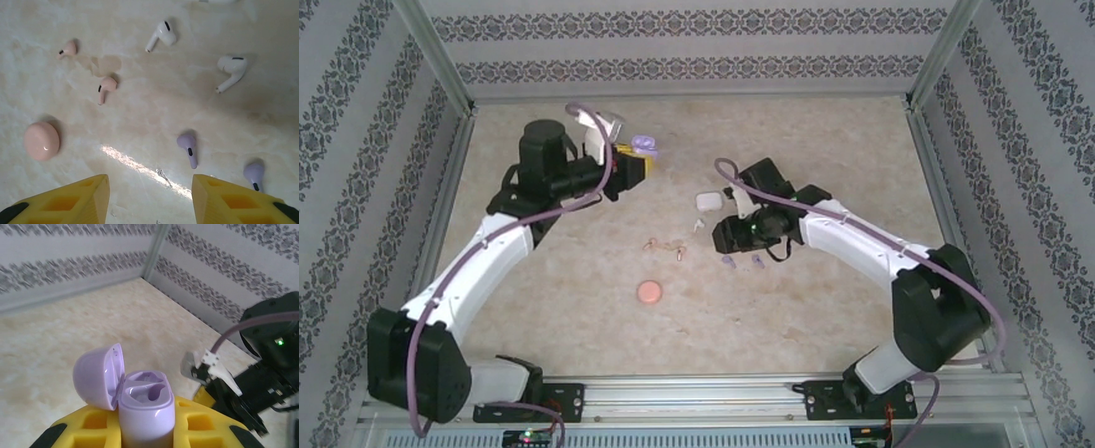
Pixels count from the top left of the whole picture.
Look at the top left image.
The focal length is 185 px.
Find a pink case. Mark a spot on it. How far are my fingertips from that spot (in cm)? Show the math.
Where the fingertips would meet: at (150, 183), depth ≈ 9.3 cm
Pink case: at (41, 140), depth ≈ 22.0 cm
Ahead = object depth − fingertip depth = 22.0 − 9.3 = 12.7 cm
Right of the fingertips ≈ -13.1 cm
Down from the fingertips ≈ -0.3 cm
Distance = √(ahead² + right² + down²) = √(12.7² + (-13.1)² + (-0.3)²) = 18.2 cm
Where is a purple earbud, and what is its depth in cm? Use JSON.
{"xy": [189, 148], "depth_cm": 16.3}
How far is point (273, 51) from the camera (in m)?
0.146
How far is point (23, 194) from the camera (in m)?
0.262
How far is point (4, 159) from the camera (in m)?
0.272
